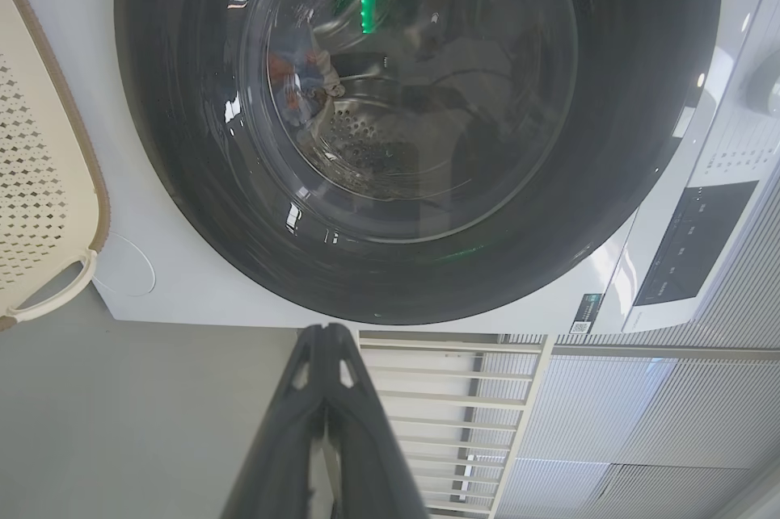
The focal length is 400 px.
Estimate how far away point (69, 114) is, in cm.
38.9
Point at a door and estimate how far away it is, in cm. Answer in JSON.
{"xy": [207, 184], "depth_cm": 38.8}
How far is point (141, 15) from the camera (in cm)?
30.4
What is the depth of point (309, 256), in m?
0.432
